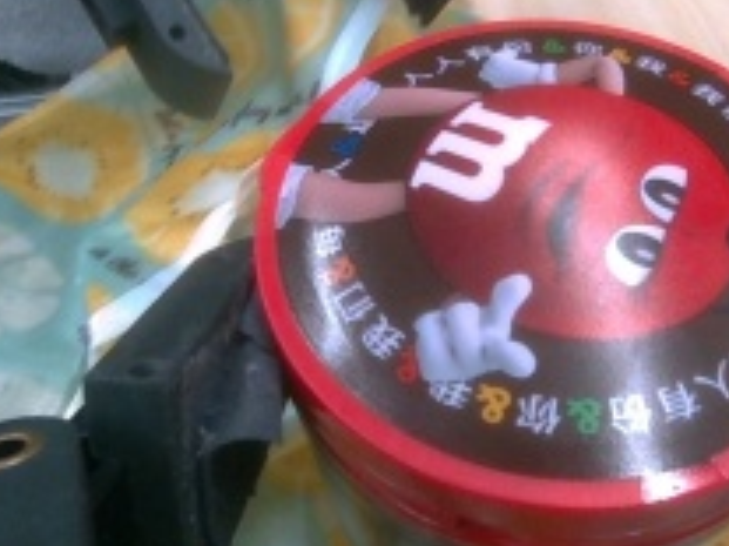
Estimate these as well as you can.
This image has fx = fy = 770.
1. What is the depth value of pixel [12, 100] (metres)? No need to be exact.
1.32
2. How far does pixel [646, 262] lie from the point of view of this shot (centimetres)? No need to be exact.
7
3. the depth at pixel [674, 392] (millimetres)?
64
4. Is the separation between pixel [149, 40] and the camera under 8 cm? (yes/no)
No.
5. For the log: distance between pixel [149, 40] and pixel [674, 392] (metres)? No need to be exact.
0.12
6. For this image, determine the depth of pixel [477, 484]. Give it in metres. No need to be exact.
0.06
